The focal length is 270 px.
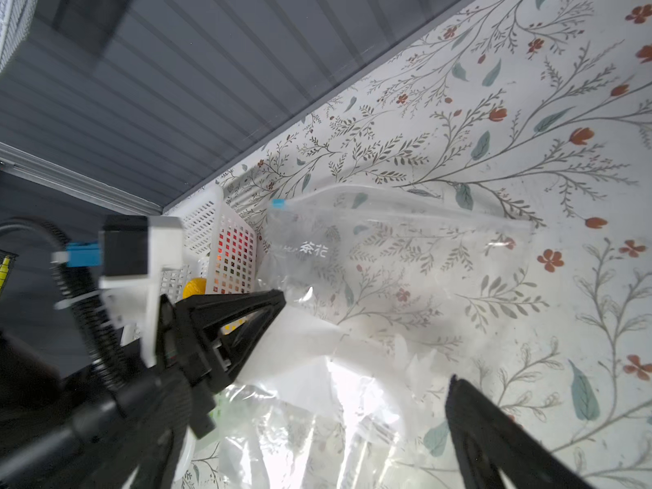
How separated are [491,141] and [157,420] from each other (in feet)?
1.095

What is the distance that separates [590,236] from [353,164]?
0.868ft

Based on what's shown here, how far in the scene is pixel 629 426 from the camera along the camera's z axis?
18.3cm

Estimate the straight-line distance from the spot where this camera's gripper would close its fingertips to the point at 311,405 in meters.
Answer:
0.155

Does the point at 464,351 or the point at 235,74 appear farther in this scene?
the point at 235,74

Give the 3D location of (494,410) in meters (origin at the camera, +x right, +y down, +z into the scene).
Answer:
(0.046, 0.043, 0.078)

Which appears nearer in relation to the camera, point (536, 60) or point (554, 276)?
point (554, 276)

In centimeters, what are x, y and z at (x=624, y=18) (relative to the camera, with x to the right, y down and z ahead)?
(26.0, -18.4, 24.3)

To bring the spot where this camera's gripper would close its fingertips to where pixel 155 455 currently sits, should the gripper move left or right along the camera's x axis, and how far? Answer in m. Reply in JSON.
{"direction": "left", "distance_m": 0.045}

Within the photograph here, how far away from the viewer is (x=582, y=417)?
0.644 feet

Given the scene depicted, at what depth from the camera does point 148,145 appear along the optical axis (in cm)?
63.5

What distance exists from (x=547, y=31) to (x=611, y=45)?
5.8cm

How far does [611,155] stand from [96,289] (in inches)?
15.36

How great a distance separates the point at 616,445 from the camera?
0.184 meters

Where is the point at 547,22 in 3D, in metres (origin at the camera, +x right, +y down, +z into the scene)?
(0.227, -0.213, 0.282)

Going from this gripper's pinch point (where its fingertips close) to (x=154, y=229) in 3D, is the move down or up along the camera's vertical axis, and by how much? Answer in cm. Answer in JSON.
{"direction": "up", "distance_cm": 5.7}

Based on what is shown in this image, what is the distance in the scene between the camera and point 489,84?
30.2 cm

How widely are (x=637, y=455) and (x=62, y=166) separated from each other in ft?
3.531

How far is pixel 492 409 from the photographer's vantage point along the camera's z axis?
7.8 cm

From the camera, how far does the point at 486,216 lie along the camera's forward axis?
0.268 m

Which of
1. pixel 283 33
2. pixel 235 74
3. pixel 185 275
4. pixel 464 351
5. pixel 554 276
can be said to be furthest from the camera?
pixel 185 275

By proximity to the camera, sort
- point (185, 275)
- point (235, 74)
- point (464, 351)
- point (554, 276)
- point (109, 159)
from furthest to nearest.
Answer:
point (109, 159), point (185, 275), point (235, 74), point (464, 351), point (554, 276)

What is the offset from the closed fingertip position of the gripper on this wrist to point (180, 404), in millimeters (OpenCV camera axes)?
(-44, 1, -5)

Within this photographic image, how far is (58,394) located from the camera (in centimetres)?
17.0

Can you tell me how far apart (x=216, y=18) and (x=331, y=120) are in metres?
0.217

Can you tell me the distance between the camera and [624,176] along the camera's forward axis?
0.216 metres

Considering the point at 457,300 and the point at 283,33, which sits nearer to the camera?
the point at 457,300
